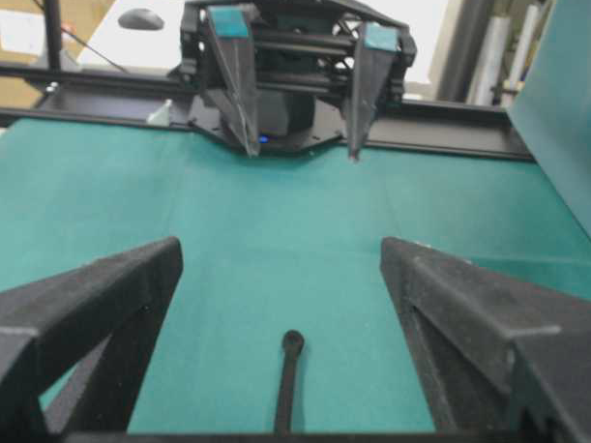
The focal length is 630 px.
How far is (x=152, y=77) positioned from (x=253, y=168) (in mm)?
320

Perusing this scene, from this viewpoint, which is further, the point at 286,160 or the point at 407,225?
the point at 286,160

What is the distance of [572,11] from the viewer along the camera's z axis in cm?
86.0

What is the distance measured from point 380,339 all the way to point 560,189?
0.420 meters

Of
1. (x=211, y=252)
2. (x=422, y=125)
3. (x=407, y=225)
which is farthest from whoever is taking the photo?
(x=422, y=125)

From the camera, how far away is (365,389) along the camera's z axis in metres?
0.475

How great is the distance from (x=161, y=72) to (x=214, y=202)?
2.082 feet

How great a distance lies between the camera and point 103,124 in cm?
83.9

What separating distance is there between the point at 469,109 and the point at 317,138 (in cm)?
32.6

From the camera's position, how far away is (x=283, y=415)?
0.433 meters

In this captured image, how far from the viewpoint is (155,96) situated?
96.8 cm

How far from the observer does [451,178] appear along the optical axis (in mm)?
818

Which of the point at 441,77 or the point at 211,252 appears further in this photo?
the point at 441,77

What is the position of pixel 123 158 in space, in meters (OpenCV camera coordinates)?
(-0.209, -0.077, 0.761)

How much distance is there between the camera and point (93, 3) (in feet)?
8.823

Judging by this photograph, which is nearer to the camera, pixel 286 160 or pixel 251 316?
pixel 251 316

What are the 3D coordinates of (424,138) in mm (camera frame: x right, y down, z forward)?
(188, -121, 923)

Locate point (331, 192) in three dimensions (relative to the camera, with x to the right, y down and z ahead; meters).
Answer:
(0.042, -0.034, 0.745)

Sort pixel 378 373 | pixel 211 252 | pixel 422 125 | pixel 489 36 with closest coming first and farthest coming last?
pixel 378 373, pixel 211 252, pixel 422 125, pixel 489 36

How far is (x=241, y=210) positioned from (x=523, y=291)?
0.595 m

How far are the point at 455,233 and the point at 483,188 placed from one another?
0.453ft

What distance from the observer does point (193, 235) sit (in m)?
0.631

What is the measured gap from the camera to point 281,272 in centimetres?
59.3
